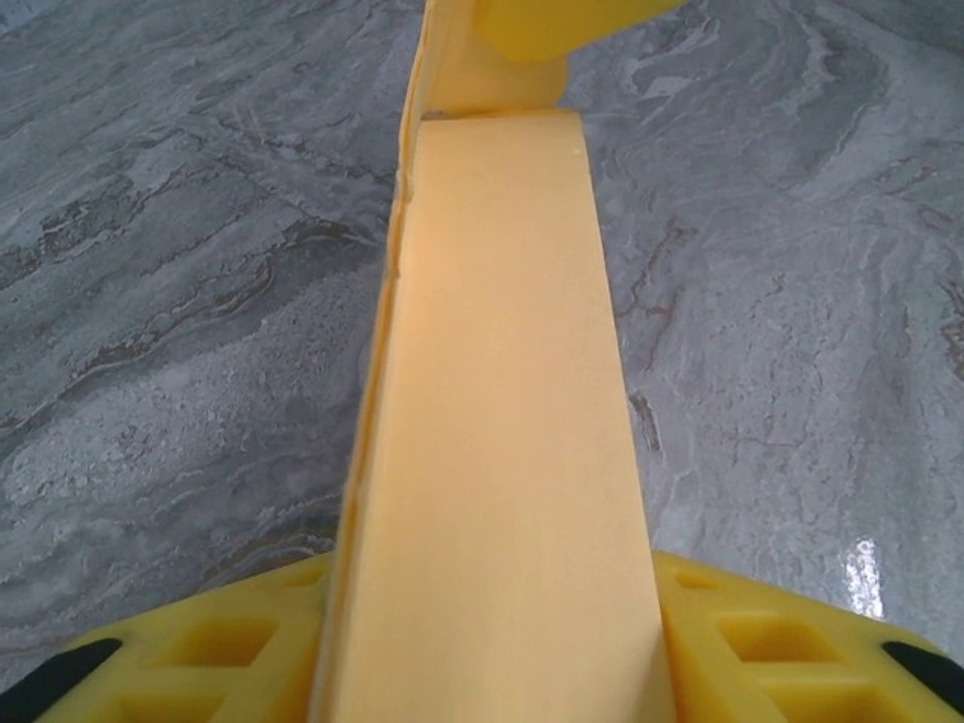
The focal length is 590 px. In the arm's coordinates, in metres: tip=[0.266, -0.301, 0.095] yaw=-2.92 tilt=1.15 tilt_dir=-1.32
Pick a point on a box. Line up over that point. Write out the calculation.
Box: at (497, 390)
Where the gripper would land: (497, 584)
Gap right in the image ≈ 0.002 m
Gap up in the image ≈ 0.018 m
Image right, in the arm's axes = (cos(yaw), sin(yaw)) = (cos(-2.92), sin(-2.92)) = (-0.976, -0.220)
Image up, in the arm's axes = (-sin(yaw), cos(yaw)) = (0.220, -0.976)
Move = gap right × image right + gap up × image up = 0.002 × (-0.976, -0.220) + 0.018 × (0.220, -0.976) = (0.002, -0.018) m
New position = tip + move = (0.266, -0.301) + (0.002, -0.018) = (0.268, -0.319) m
Length of the move = √(0.002² + (-0.018)²) = 0.018 m
Lined up already (within 0.02 m)? 0.018 < 0.02, so yes
